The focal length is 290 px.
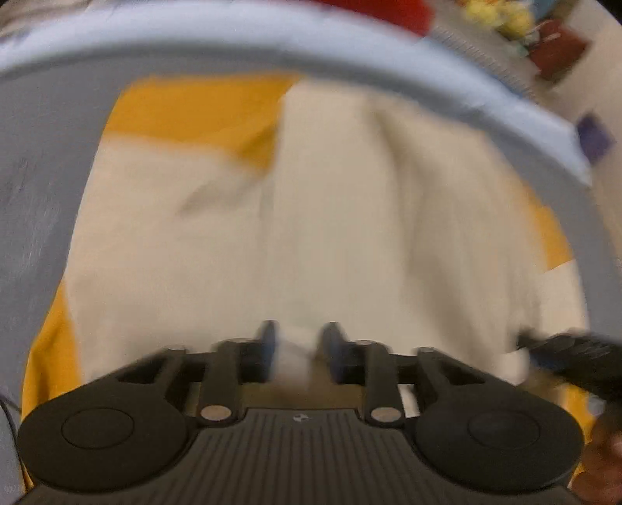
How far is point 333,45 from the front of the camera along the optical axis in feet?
1.10

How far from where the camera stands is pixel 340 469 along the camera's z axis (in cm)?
4.4

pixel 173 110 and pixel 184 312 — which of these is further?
pixel 173 110

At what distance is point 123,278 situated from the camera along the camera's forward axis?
0.13 metres

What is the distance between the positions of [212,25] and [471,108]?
45.9 centimetres

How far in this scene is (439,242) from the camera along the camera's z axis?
0.643 feet

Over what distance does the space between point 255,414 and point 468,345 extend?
6.83 inches

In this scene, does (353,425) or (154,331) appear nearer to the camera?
(353,425)

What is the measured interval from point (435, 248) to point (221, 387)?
0.18 meters

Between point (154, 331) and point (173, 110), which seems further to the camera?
point (173, 110)

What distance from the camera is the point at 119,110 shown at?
17.1 cm

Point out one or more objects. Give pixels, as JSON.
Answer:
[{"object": "cream garment", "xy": [311, 232]}, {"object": "grey-blue tabletop", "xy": [42, 186]}]

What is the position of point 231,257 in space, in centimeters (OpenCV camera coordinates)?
(-3.9, -0.1, 15.4)

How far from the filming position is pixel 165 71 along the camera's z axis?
0.798ft

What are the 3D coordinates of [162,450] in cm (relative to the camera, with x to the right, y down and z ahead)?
(-2.8, 3.8, 4.4)

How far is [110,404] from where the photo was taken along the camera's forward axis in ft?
0.17

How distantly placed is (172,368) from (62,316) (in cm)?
10.8

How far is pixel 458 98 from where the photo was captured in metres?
0.40
